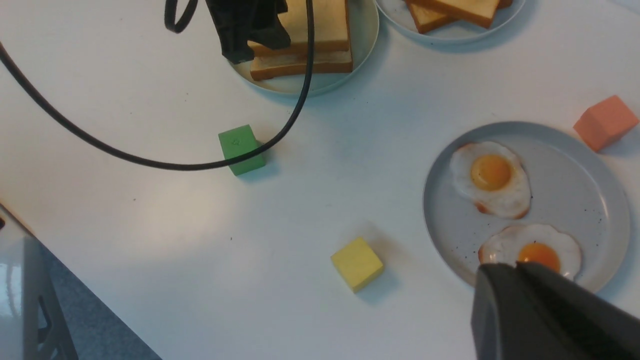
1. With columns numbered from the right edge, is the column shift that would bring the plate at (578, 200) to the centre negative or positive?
Positive.
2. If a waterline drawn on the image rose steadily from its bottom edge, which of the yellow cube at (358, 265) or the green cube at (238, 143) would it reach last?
The green cube.
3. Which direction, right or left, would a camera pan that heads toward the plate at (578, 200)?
Right.
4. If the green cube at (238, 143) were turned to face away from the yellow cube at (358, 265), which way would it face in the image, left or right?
Left.
